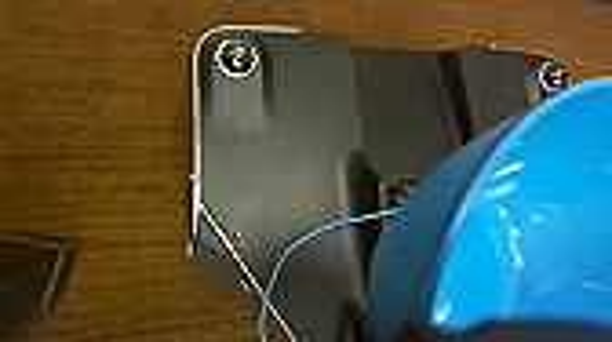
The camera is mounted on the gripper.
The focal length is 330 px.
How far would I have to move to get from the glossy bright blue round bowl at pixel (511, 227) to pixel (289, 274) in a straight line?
approximately 0.288 m
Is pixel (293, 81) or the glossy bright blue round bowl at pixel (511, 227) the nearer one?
the glossy bright blue round bowl at pixel (511, 227)
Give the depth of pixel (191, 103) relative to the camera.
approximately 0.483 m
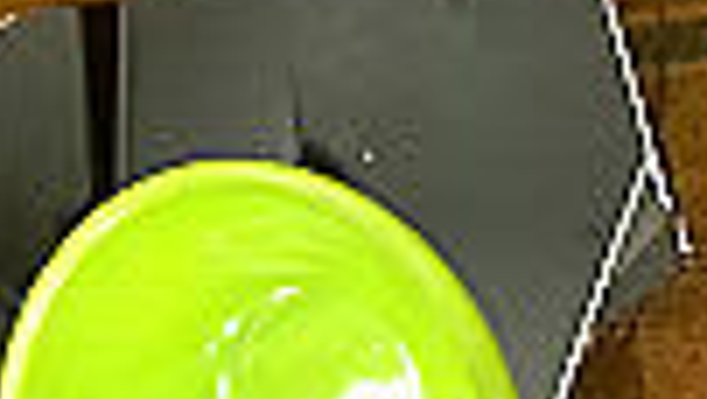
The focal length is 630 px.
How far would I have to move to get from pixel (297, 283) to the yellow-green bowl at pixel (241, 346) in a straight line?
approximately 0.026 m
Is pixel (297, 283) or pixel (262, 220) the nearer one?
pixel (262, 220)
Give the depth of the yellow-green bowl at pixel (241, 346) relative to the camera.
approximately 0.173 m
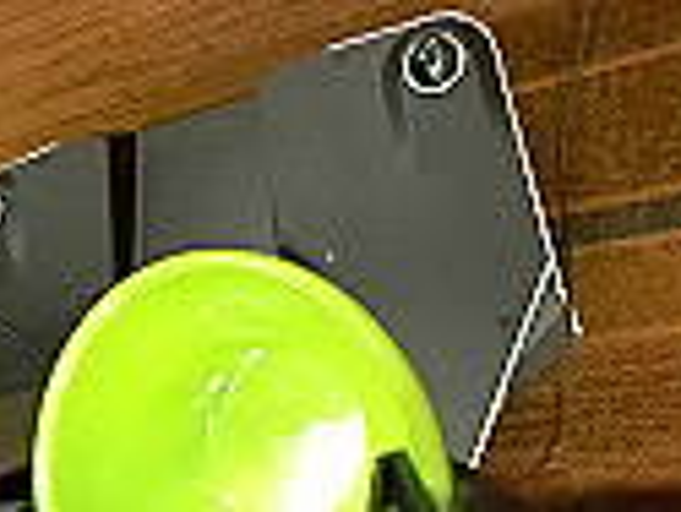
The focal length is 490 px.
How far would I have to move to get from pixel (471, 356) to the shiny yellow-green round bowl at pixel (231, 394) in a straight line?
approximately 0.257 m
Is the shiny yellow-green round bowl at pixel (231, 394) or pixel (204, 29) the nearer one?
the shiny yellow-green round bowl at pixel (231, 394)
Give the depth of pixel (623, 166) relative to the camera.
approximately 0.625 m
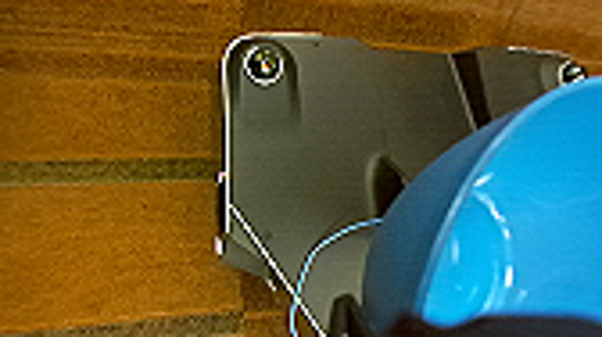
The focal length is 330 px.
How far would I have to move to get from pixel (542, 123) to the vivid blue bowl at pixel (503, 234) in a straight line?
approximately 0.059 m
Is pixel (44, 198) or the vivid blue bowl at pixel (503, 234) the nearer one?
the vivid blue bowl at pixel (503, 234)
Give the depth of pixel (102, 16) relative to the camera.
approximately 0.695 m
